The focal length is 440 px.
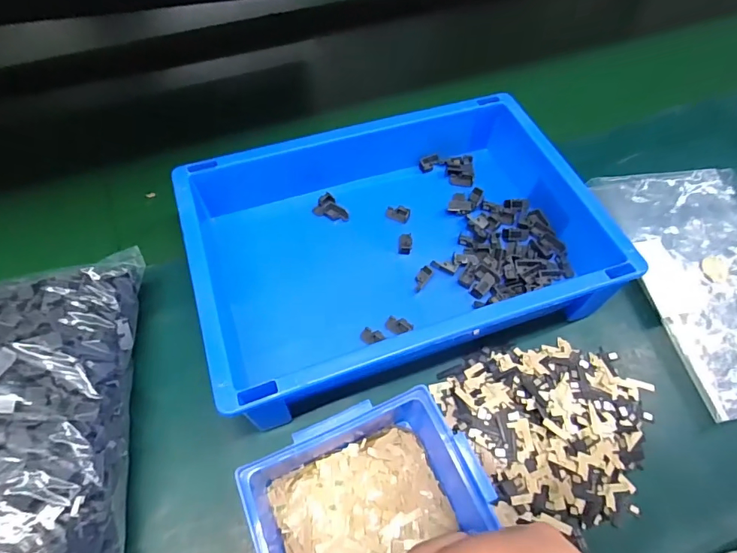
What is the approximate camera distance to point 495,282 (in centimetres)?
36.1

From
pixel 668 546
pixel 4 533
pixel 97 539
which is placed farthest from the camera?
pixel 668 546

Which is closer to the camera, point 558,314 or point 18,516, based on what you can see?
point 18,516

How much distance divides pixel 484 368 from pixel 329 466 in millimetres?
135

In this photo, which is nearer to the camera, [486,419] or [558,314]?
[486,419]

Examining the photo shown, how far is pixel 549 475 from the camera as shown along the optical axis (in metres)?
0.301

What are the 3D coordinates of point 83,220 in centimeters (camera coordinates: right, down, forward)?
(-26.6, -5.2, 41.4)

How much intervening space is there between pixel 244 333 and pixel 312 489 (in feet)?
0.402

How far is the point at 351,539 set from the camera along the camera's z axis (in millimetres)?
273

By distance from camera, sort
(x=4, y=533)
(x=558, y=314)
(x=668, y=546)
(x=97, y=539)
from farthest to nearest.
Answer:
(x=558, y=314)
(x=668, y=546)
(x=97, y=539)
(x=4, y=533)

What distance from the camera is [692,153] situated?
0.476 m

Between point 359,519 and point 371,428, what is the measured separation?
0.056 metres

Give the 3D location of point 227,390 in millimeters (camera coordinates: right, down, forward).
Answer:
(-83, 67, 262)

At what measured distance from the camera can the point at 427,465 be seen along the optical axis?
0.302 m

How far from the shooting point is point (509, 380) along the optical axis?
33.6 centimetres

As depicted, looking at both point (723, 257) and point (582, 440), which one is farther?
point (723, 257)

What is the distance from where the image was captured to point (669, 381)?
35.3 cm

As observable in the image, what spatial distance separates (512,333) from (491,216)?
10.8cm

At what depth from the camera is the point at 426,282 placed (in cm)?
36.4

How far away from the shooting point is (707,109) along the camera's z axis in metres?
0.509

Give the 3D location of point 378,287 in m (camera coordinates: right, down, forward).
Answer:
(0.008, 0.009, 0.371)

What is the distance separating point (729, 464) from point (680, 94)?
0.444 meters

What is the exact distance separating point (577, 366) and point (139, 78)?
562mm
